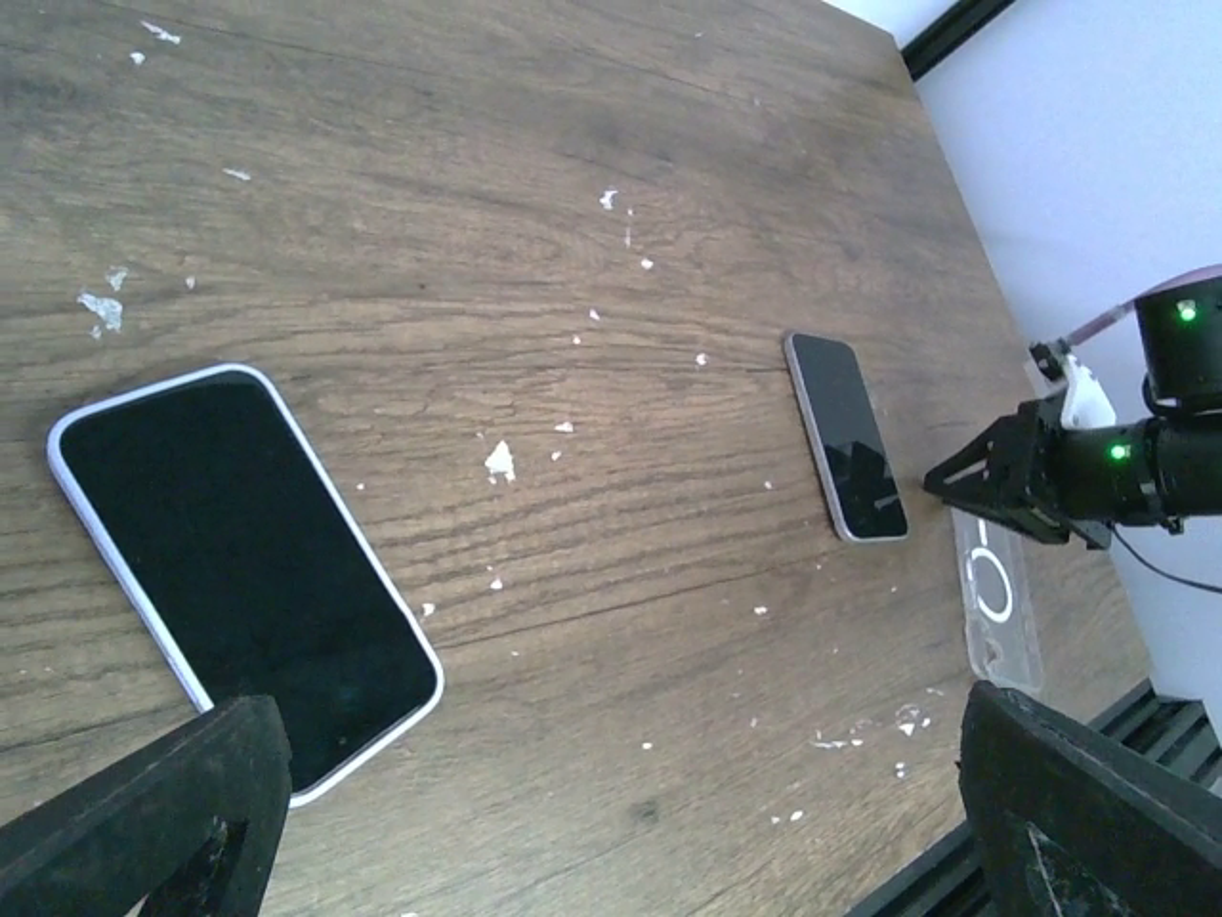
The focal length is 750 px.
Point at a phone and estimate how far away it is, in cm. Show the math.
Position in the image: (197, 486)
Opposite edges: (139, 391), (364, 761)
Size in the image = √((364 − 139)² + (761 − 391)²) = 433 px
Real size ≈ 15.1 cm
Depth = focal length × real size / size in the image = 750 × 15.1 / 433 = 26.2 cm
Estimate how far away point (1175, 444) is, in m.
0.396
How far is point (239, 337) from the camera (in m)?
0.296
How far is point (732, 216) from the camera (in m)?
0.521
